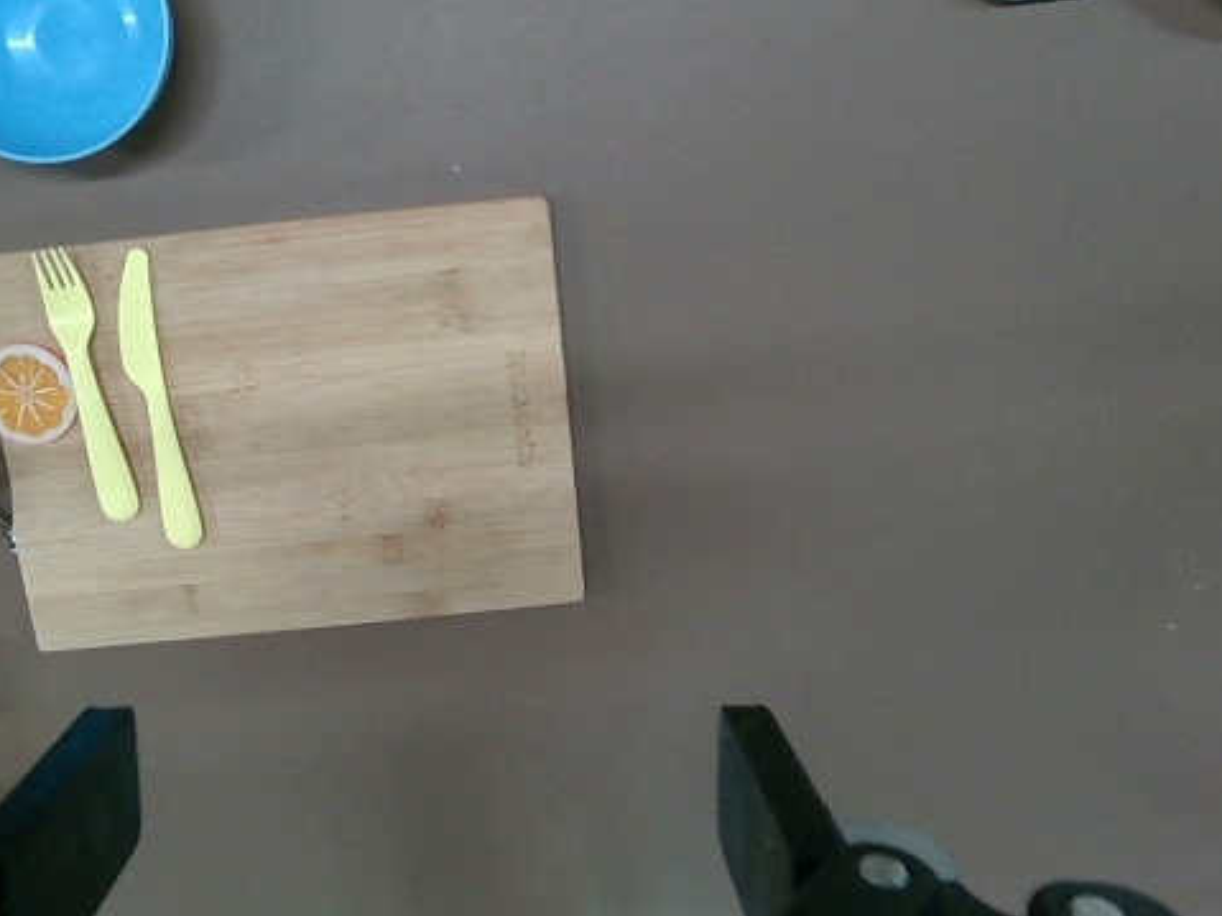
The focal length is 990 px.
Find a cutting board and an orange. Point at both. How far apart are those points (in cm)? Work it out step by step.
Cutting board: pixel (368, 363), depth ≈ 55.7 cm
Orange: pixel (21, 384), depth ≈ 55.3 cm
Difference in the image plane ≈ 19.5 cm
Depth difference = 55.7 − 55.3 = 0.4 cm
Straight-line distance = √(difference in the image plane² + depth difference²) = √(19.5² + 0.4²) = 19.5 cm
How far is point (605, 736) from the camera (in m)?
0.61
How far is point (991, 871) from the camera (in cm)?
63.1
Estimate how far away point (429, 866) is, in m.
0.63
